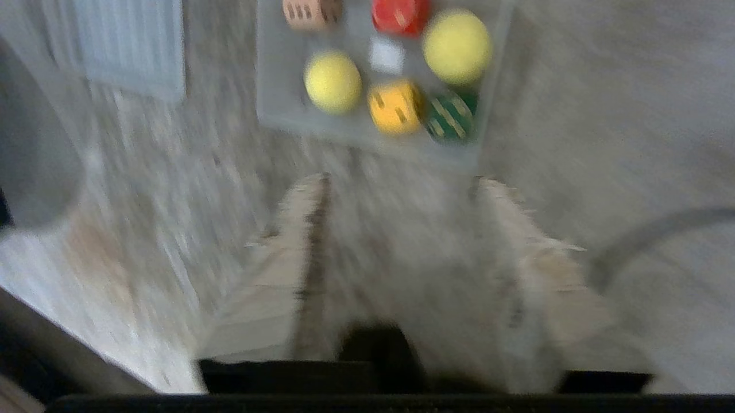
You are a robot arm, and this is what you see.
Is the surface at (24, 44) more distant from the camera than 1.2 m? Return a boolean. false
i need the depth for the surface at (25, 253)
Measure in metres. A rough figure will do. 1.06 m or so.
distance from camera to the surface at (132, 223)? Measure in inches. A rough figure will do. The depth is 31 in.
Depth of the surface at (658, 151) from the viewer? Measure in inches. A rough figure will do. That's 15 in.
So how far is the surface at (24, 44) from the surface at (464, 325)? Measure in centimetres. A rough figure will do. 105 cm or so.
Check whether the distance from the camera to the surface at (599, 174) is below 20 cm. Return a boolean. false
